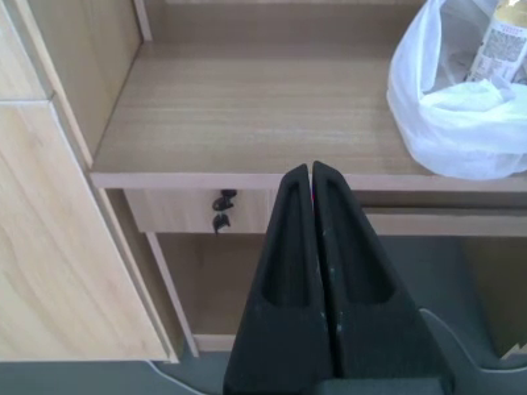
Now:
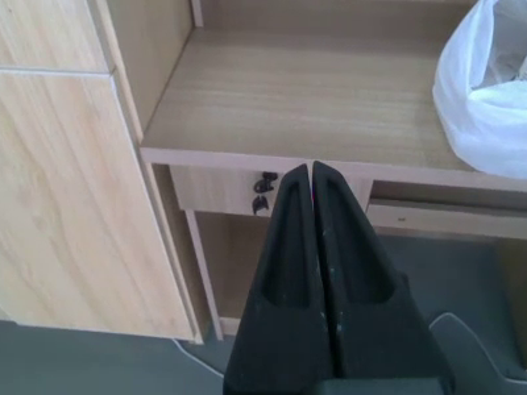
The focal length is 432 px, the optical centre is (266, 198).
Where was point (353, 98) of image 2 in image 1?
[309, 106]
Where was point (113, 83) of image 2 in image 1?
[54, 109]
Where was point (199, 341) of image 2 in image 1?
[174, 360]
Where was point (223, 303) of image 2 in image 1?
[196, 321]
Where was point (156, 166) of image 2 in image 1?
[109, 191]
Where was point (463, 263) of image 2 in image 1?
[433, 258]
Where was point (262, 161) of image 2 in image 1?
[220, 178]
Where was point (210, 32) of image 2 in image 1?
[159, 46]
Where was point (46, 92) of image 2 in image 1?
out of view
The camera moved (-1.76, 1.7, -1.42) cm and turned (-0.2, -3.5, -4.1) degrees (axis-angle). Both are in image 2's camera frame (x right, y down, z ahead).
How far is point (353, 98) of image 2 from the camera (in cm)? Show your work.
Match in image 1: (309, 106)
Lens distortion: small
Without the rotation = (309, 106) rotated by (0.2, 3.5, 4.1) degrees = (342, 108)
Disparity in x = 342 - 353 = -11 px
Pixels from centre = 342 - 266 = 76 px
Depth = (focal length × move right - pixels from centre × move ahead) / disparity = (432 × (-1.76) - 76 × (-1.42)) / (-11) = (-760.32 - (-107.92)) / (-11) = -652.4 / (-11) = 59.3 cm
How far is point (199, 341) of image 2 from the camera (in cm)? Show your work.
Match in image 1: (174, 360)
Lens distortion: small
Without the rotation = (174, 360) rotated by (0.2, 3.5, 4.1) degrees = (190, 350)
Disparity in x = 190 - 199 = -9 px, too small to triangulate
Depth by eye ≈ 95.8 cm
